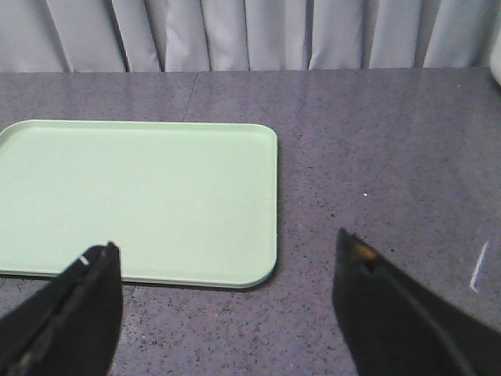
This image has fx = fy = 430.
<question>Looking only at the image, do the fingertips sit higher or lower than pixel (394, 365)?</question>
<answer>higher</answer>
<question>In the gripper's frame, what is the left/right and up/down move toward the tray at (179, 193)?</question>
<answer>4.8 cm left, then 14.1 cm down</answer>
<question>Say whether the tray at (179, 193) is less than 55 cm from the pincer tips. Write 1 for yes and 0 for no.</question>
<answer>1</answer>
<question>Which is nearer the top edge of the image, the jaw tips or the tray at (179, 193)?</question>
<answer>the tray at (179, 193)</answer>
